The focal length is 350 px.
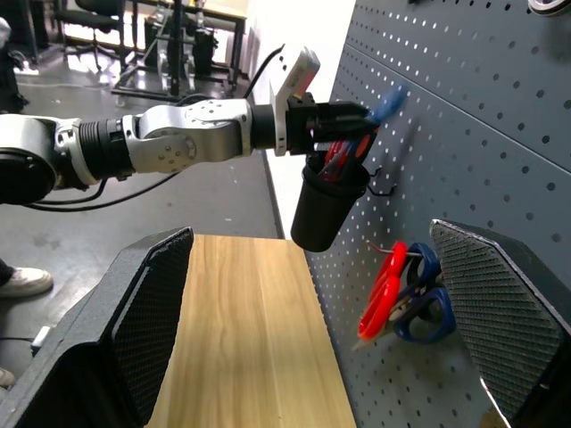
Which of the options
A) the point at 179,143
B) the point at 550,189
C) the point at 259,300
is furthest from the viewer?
the point at 259,300

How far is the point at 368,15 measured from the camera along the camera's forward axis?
1.675 ft

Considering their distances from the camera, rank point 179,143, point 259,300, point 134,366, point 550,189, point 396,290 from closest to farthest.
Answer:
point 134,366
point 550,189
point 396,290
point 179,143
point 259,300

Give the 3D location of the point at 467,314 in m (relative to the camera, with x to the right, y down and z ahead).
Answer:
(0.048, 0.027, 0.089)

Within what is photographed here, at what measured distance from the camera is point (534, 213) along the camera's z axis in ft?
0.78

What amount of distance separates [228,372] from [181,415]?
79 mm

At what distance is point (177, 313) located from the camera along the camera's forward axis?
91mm

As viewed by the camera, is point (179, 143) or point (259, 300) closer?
point (179, 143)

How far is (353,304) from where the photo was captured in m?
0.51

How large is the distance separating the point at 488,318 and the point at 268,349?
1.539 feet

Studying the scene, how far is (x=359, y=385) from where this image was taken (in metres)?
0.46

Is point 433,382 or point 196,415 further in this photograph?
point 196,415

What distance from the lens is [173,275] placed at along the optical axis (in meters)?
0.09

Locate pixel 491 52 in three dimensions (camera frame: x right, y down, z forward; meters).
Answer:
(0.169, -0.127, 0.277)

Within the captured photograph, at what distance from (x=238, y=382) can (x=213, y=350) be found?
0.06m

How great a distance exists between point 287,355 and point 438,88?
1.293 ft

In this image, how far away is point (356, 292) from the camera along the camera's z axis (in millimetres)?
498

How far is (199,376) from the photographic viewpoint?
45.3cm

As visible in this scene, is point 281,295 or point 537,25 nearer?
point 537,25

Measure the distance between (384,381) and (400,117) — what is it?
30.7 centimetres

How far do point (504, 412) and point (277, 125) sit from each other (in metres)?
0.32

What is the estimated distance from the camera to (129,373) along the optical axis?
0.212ft

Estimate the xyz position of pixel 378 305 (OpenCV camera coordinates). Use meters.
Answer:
(0.086, 0.082, 0.303)
